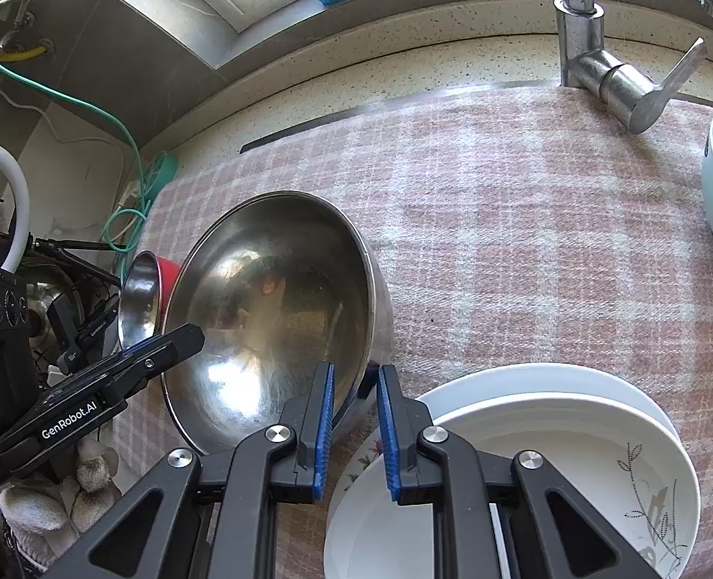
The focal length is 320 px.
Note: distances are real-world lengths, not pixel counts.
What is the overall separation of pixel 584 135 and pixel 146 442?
0.531 meters

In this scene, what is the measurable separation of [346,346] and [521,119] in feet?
0.646

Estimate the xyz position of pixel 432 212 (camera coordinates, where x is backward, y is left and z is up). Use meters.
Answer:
(-0.197, -0.049, 0.050)

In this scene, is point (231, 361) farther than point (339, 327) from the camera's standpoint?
Yes

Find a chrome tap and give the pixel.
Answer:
(602, 65)

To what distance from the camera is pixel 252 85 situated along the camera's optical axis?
382 mm

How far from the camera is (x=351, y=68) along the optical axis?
33.6cm

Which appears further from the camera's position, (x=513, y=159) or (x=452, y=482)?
(x=513, y=159)

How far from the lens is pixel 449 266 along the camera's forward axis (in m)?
0.182

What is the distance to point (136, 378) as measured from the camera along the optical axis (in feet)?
0.419

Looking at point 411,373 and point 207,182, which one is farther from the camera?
point 207,182

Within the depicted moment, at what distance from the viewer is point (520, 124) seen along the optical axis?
0.182 metres

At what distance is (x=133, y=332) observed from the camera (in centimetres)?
27.9

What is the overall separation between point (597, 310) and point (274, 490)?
170mm

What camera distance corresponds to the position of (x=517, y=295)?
0.159 metres

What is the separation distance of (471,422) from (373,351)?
0.048 meters

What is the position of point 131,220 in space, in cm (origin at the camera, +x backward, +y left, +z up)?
(-49.2, 43.2, 13.5)

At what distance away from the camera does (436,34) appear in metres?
0.268
